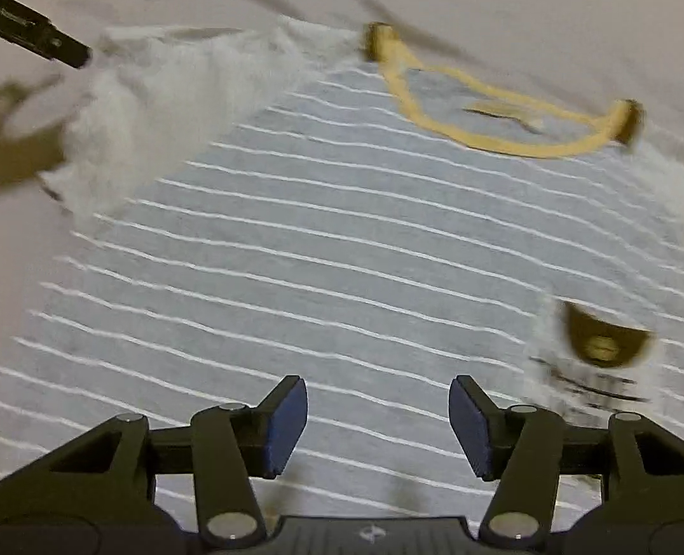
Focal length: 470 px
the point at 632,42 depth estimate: 16 in
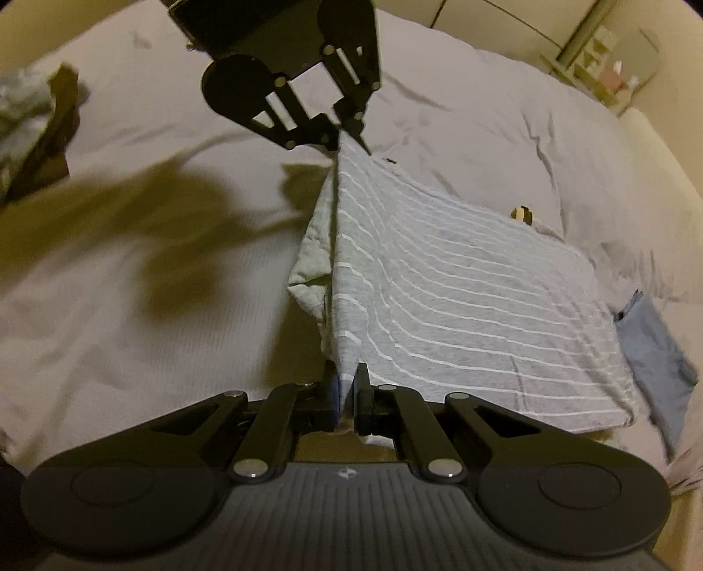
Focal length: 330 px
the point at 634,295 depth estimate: 18 in
